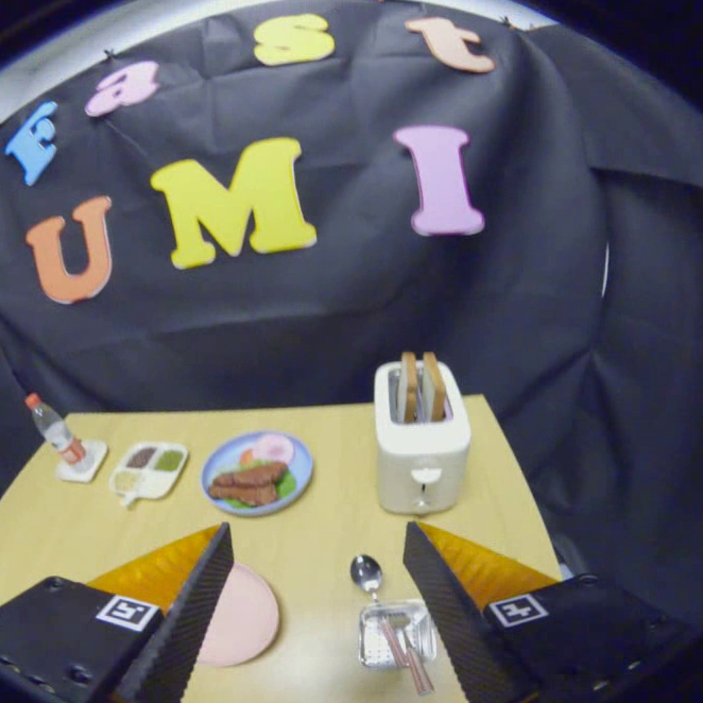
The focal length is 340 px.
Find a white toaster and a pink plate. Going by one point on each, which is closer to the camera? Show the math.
White toaster: at (424, 447), depth ≈ 38.8 cm
Pink plate: at (244, 624), depth ≈ 32.2 cm
Compare the depths: 32.2 < 38.8
Answer: pink plate
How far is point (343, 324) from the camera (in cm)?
76.0
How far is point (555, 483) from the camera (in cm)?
87.3
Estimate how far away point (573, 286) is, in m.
0.626
